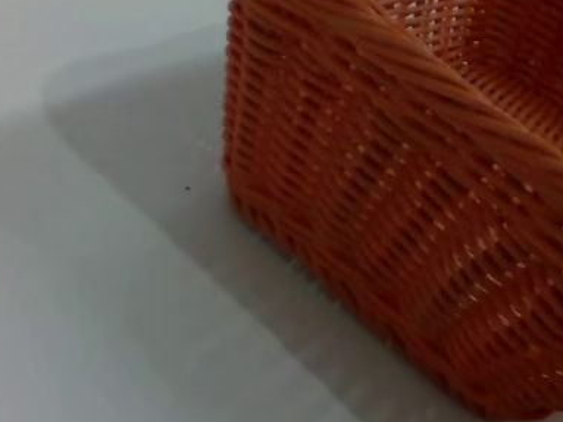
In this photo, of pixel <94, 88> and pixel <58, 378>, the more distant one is pixel <94, 88>.
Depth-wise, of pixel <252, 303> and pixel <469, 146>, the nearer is pixel <469, 146>.
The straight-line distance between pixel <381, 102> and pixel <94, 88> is 0.137 meters.
